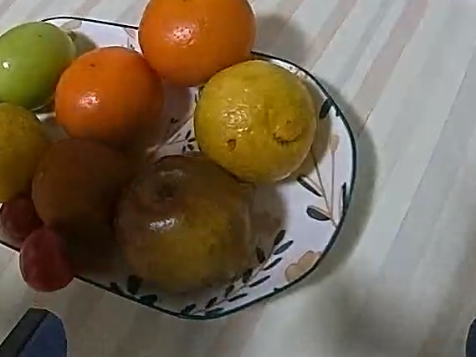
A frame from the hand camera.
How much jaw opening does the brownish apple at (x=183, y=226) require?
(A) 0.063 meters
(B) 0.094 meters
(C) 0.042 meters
A

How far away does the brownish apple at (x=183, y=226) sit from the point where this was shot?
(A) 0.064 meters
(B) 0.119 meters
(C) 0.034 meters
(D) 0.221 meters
D

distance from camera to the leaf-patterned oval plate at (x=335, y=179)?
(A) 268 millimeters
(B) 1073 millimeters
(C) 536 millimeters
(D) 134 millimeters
A

